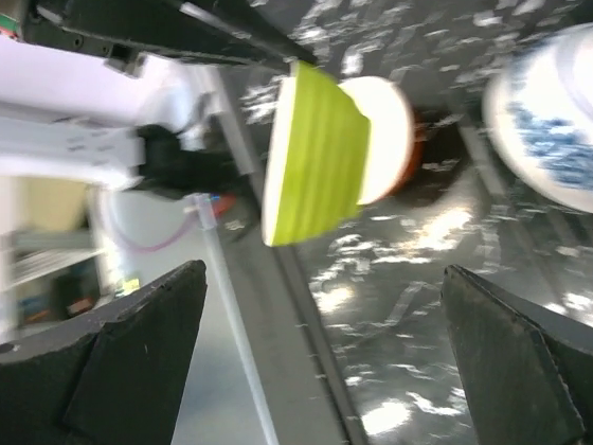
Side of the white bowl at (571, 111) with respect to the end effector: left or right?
Right.
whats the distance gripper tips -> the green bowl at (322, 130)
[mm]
About 82 mm.
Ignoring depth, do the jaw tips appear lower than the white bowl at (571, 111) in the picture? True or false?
True.
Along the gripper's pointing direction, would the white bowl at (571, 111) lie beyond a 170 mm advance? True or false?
False.
